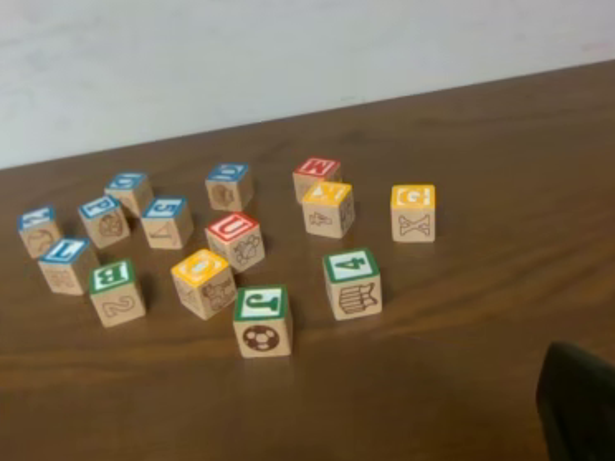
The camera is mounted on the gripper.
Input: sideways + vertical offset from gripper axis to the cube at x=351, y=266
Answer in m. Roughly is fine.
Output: It's 0.06 m to the right and 0.10 m down.
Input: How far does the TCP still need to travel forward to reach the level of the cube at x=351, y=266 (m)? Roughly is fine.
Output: The cube at x=351, y=266 is 0.21 m ahead.
